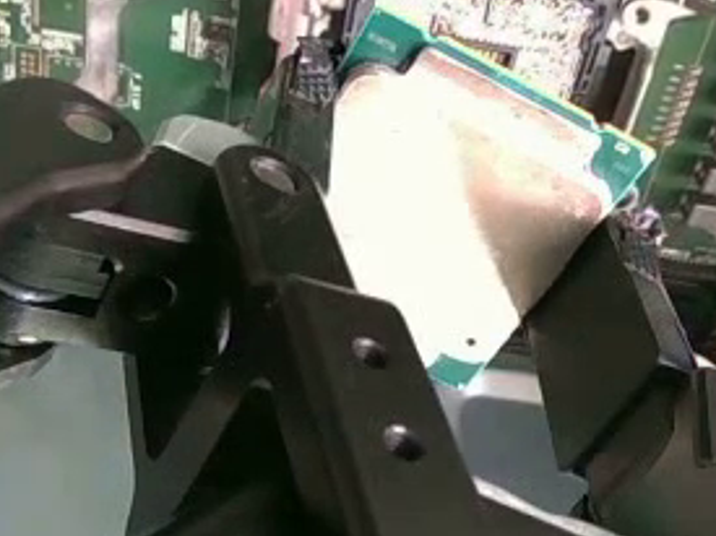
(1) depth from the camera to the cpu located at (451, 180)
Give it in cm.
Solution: 14 cm
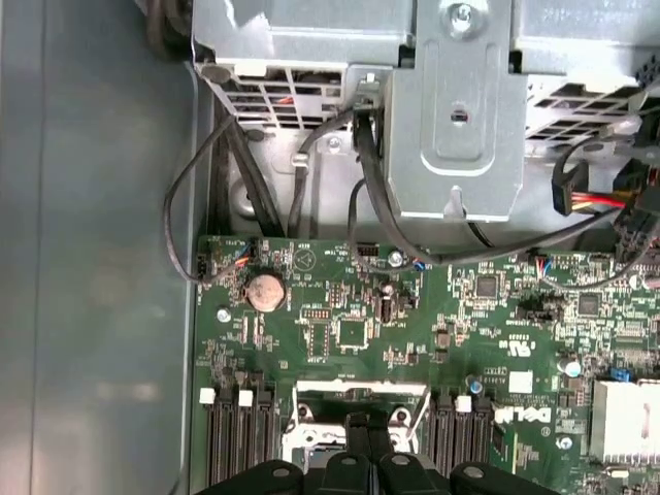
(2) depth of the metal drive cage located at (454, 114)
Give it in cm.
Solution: 14 cm
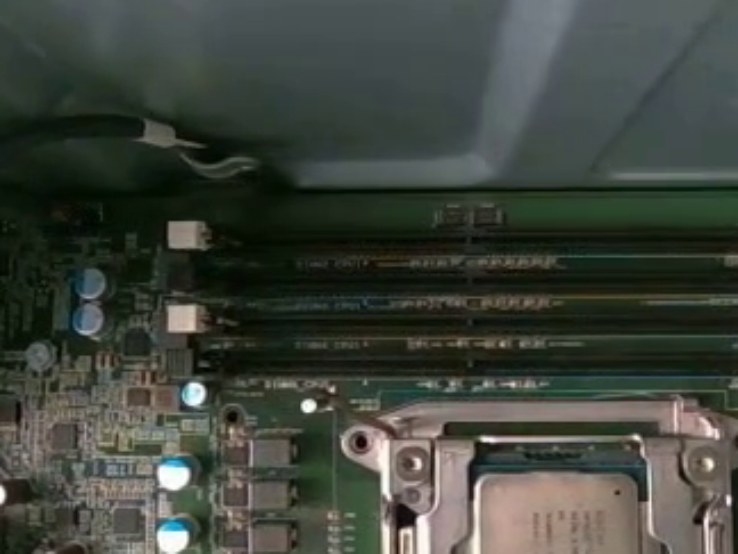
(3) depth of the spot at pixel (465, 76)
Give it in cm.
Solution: 16 cm
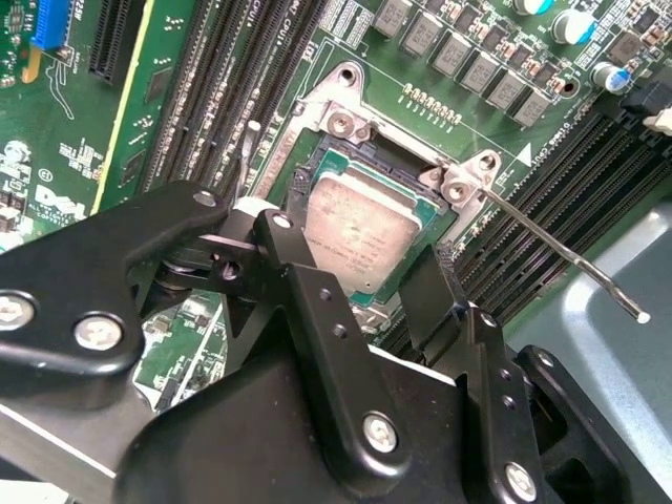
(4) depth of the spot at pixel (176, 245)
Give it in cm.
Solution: 10 cm
